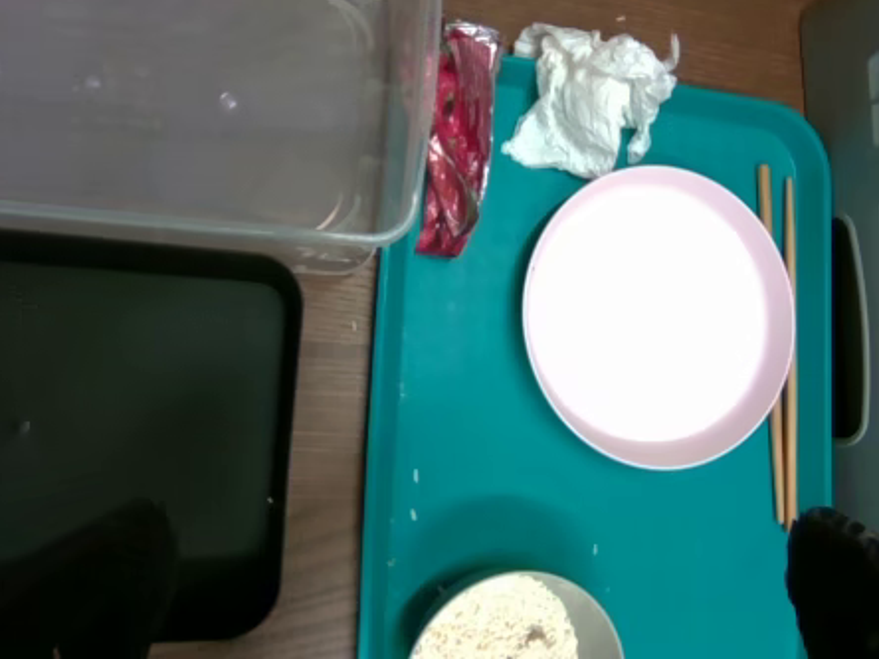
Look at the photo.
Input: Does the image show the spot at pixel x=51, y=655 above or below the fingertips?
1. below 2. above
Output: 1
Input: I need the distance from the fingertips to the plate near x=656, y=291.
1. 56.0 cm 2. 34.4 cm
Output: 2
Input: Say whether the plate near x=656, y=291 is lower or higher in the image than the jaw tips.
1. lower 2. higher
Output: 2
